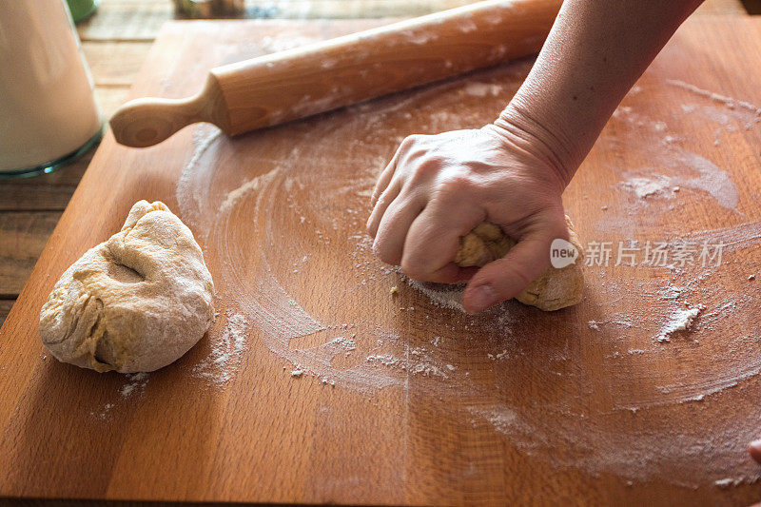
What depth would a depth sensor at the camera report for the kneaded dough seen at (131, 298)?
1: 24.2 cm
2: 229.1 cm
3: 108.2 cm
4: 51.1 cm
4

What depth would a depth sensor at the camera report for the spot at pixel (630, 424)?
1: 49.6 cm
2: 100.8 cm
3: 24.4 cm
1

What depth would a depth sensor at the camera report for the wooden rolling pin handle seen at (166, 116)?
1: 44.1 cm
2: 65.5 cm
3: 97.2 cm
2

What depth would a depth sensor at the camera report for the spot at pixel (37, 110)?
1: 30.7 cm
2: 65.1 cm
2

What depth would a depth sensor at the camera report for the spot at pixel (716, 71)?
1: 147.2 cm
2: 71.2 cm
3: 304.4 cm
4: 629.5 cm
2

